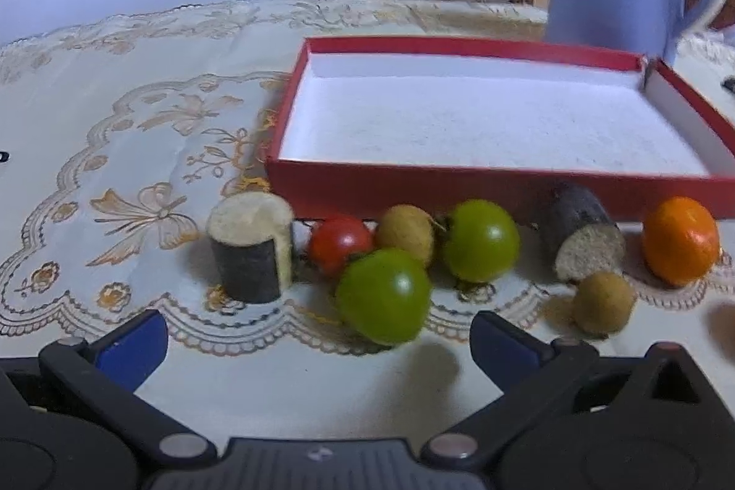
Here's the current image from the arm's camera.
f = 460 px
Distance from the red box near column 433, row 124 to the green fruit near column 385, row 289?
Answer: 17.2 centimetres
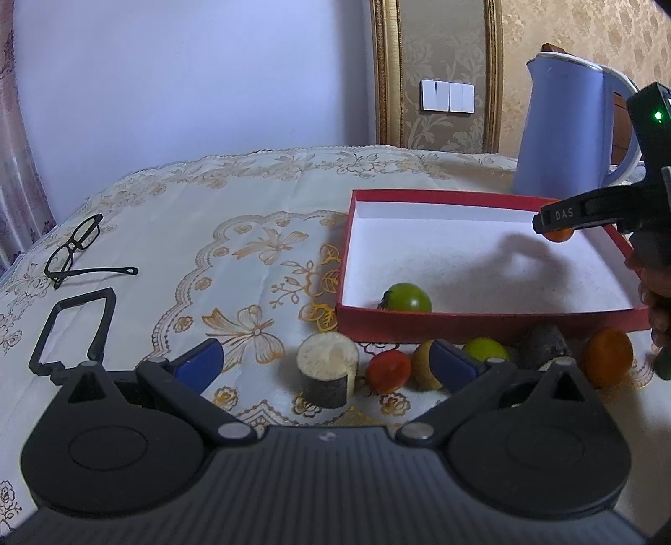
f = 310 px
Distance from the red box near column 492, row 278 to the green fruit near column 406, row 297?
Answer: 11.0 centimetres
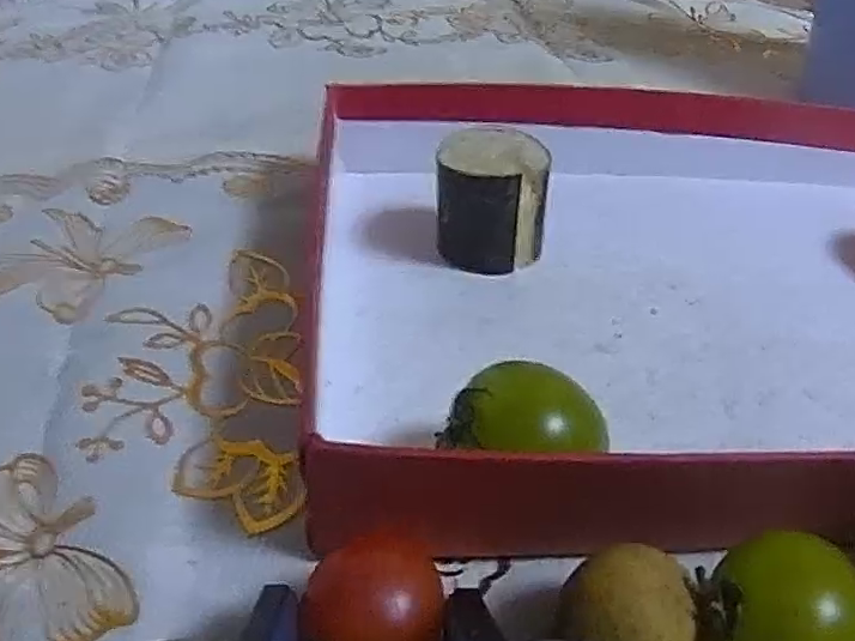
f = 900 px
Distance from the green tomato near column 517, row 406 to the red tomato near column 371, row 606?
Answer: 6.0 centimetres
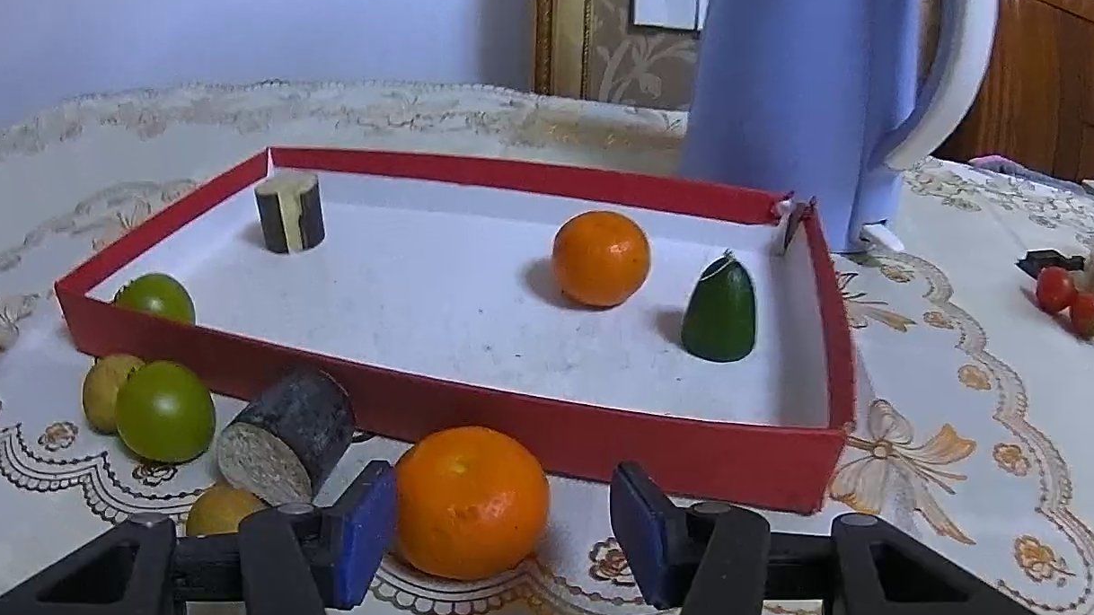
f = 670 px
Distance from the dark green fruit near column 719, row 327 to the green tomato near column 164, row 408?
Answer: 20.7 centimetres
